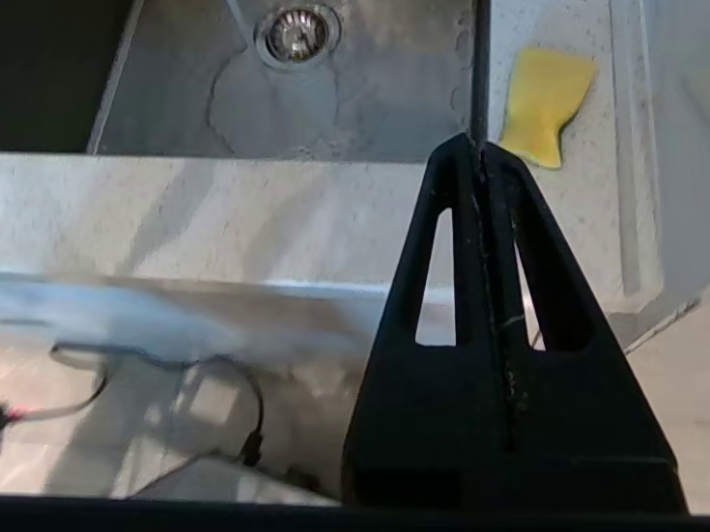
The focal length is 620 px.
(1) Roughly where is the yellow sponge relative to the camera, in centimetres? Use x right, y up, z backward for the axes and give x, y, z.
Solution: (10.8, 8.8, -49.7)
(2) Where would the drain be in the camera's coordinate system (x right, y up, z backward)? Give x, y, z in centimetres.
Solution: (-16.1, 20.9, -81.5)
